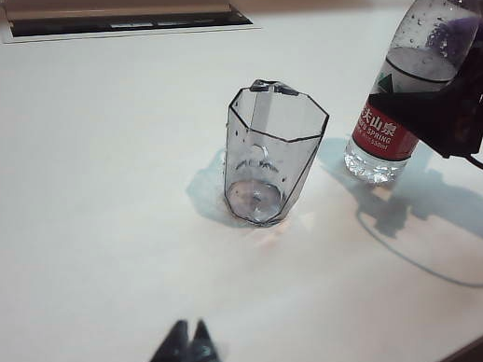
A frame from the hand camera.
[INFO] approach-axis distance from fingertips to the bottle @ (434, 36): 27.8 cm
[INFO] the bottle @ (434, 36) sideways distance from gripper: right by 16.5 cm
